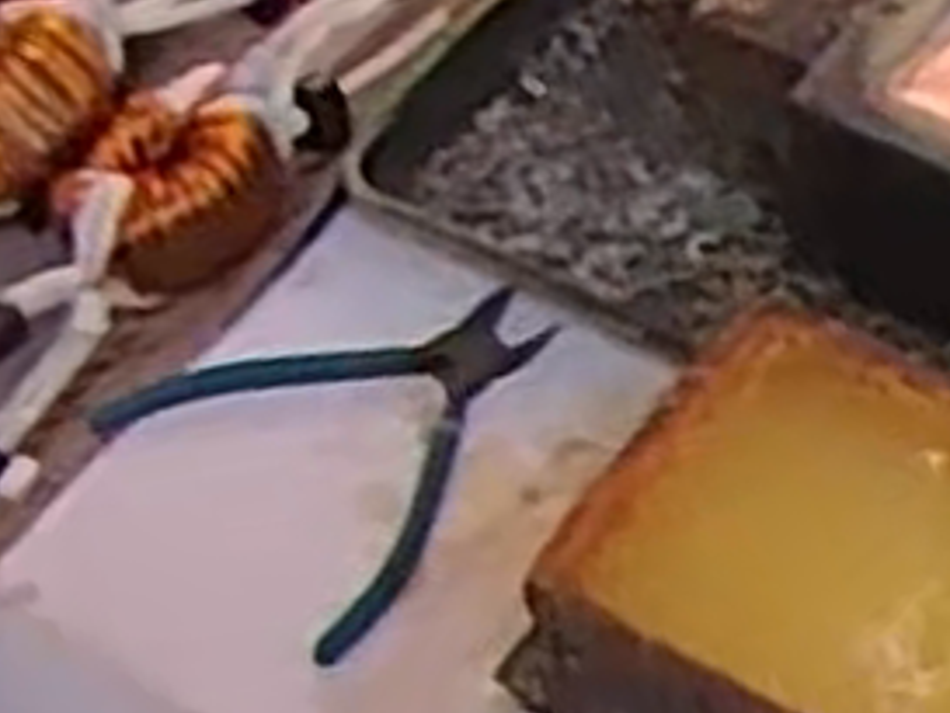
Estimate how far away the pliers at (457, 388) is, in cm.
81.4
